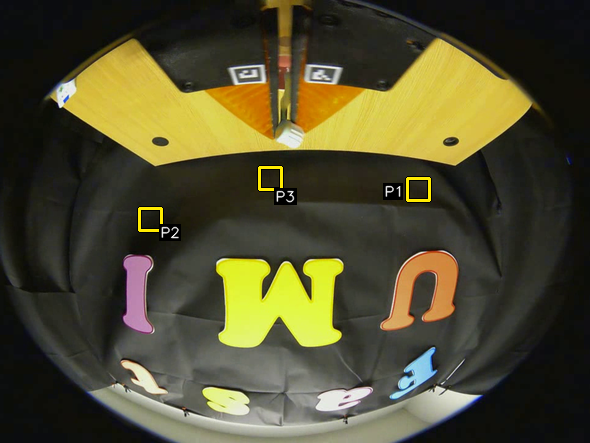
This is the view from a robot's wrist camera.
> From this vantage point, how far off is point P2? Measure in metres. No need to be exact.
0.49 m
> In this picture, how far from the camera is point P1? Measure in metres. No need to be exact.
0.51 m
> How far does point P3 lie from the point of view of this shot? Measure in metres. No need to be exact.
0.52 m
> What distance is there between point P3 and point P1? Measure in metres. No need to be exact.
0.45 m
